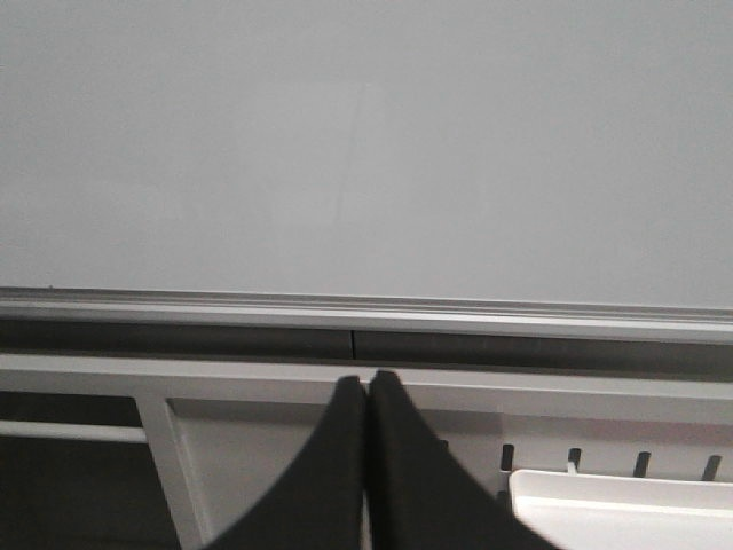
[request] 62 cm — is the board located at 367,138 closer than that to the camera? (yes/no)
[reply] Yes.
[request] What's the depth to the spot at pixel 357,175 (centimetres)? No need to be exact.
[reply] About 27 cm.
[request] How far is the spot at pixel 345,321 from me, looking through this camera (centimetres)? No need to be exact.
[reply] About 30 cm.
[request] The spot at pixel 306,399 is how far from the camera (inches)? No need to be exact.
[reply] About 13 in.
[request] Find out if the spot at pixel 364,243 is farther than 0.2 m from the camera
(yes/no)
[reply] Yes.
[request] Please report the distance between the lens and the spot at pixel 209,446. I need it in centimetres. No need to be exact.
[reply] About 38 cm.
